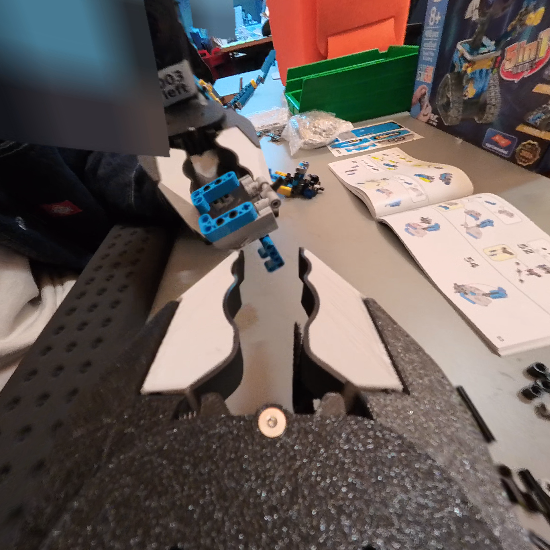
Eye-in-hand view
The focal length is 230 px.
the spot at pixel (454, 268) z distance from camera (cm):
21.9
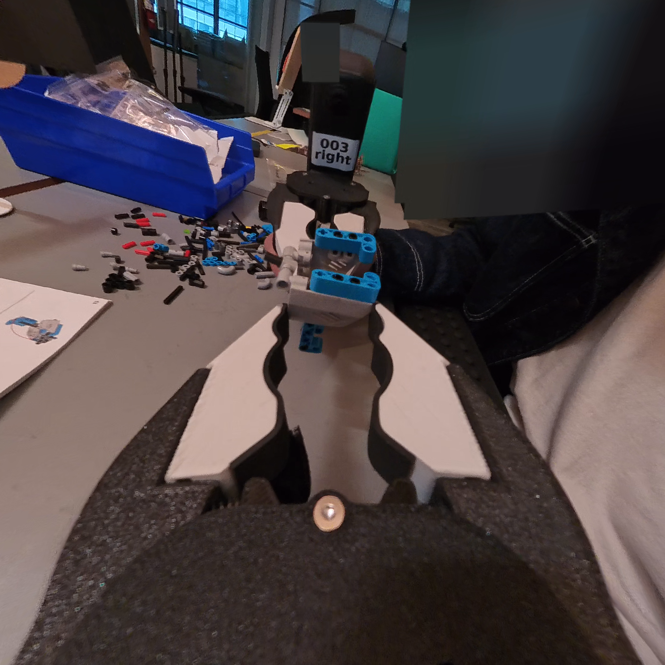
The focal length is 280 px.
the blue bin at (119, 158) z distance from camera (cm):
37.5
